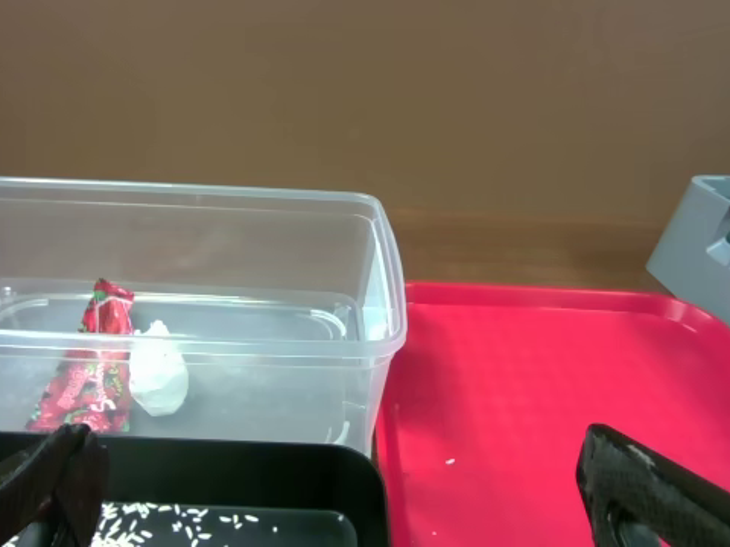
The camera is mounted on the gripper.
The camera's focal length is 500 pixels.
The distance from the fingertips to the red tray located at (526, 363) is 31.7 cm.
